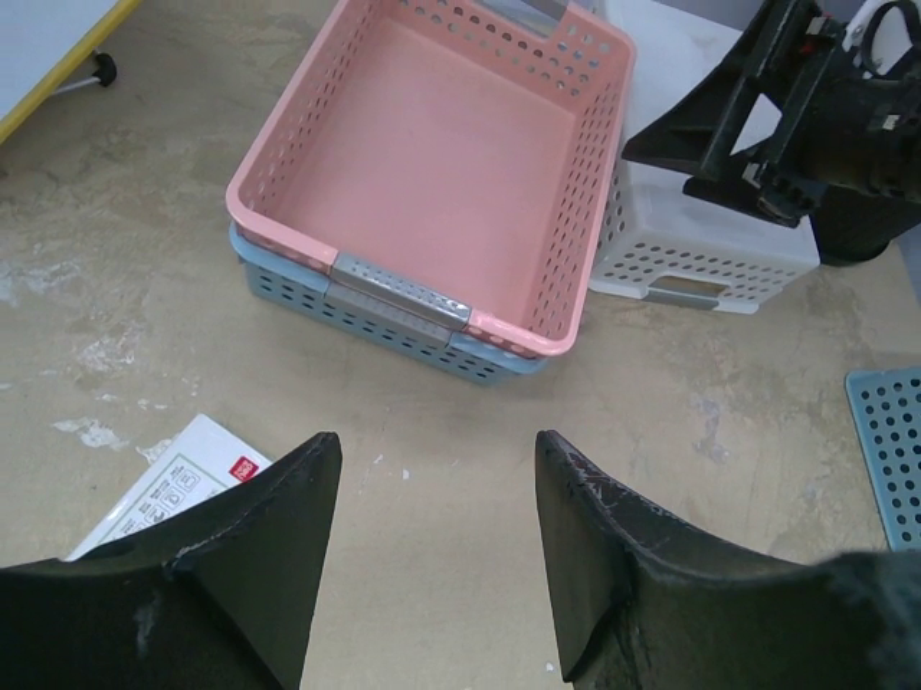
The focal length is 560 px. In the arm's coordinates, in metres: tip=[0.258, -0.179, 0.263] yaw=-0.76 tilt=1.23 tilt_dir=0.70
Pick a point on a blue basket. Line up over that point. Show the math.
Blue basket: pixel (277, 279)
Where the gripper would land: (329, 521)
Gap right in the image ≈ -0.052 m
Gap up in the image ≈ 0.134 m
Image right, in the arm's axes = (cos(yaw), sin(yaw)) = (cos(-0.76), sin(-0.76)) = (0.725, -0.689)
Image up, in the arm's axes = (-sin(yaw), cos(yaw)) = (0.689, 0.725)
Move = gap right * image right + gap up * image up = -0.052 * (0.725, -0.689) + 0.134 * (0.689, 0.725) = (0.055, 0.133) m
Goal = tip + move = (0.258, -0.179) + (0.055, 0.133) = (0.313, -0.046) m
Length of the move = sqrt(0.055^2 + 0.133^2) = 0.144 m
Lined up before the move (within 0.02 m)? 0.144 >= 0.02, so no
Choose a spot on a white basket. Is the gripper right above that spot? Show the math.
White basket: pixel (672, 247)
Where the gripper would land: (329, 521)
Gap right in the image ≈ 0.246 m
Gap up in the image ≈ 0.214 m
Image right, in the arm's axes = (cos(yaw), sin(yaw)) = (cos(-0.76), sin(-0.76)) = (0.725, -0.689)
Image up, in the arm's axes = (-sin(yaw), cos(yaw)) = (0.689, 0.725)
Move = gap right * image right + gap up * image up = 0.246 * (0.725, -0.689) + 0.214 * (0.689, 0.725) = (0.326, -0.014) m
Goal = tip + move = (0.258, -0.179) + (0.326, -0.014) = (0.584, -0.193) m
Length of the move = sqrt(0.326^2 + (-0.014)^2) = 0.326 m
Lined up (within 0.02 m)? 0.326 >= 0.02, so no
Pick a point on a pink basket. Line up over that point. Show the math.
Pink basket: pixel (429, 161)
Where the gripper would land: (329, 521)
Gap right in the image ≈ 0.049 m
Gap up in the image ≈ 0.275 m
Image right, in the arm's axes = (cos(yaw), sin(yaw)) = (cos(-0.76), sin(-0.76)) = (0.725, -0.689)
Image up, in the arm's axes = (-sin(yaw), cos(yaw)) = (0.689, 0.725)
Move = gap right * image right + gap up * image up = 0.049 * (0.725, -0.689) + 0.275 * (0.689, 0.725) = (0.225, 0.166) m
Goal = tip + move = (0.258, -0.179) + (0.225, 0.166) = (0.483, -0.013) m
Length of the move = sqrt(0.225^2 + 0.166^2) = 0.280 m
Lined up before the move (within 0.02 m)? 0.280 >= 0.02, so no
